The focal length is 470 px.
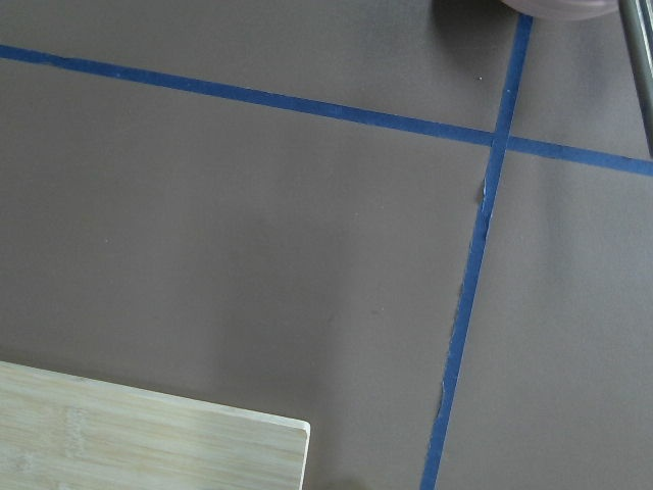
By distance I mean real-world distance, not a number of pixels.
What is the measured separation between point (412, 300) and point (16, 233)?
1.025 ft

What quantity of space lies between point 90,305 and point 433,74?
1.032ft

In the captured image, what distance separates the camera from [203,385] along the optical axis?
14.17 inches

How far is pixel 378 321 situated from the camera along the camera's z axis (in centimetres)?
35.0

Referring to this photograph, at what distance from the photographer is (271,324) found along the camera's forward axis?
356 millimetres

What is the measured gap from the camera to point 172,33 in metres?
0.36

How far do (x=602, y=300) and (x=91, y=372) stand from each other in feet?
1.27

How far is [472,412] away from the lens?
34.6 cm

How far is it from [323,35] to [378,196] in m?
0.13

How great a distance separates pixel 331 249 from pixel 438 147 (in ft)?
0.36

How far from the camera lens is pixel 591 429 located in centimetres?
34.0

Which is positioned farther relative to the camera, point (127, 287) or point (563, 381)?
point (127, 287)

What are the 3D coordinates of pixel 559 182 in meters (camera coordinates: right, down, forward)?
(0.167, -0.044, 0.340)

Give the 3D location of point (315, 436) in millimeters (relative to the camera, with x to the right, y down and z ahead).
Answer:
(-9, 145, 354)

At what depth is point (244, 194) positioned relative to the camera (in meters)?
0.36

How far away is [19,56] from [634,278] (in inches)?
19.45

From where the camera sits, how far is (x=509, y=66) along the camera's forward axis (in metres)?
0.34

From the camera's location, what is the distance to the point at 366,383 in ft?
1.15

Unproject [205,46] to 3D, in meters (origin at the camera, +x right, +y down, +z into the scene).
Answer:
(-0.093, -0.150, 0.359)

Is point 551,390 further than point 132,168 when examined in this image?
No
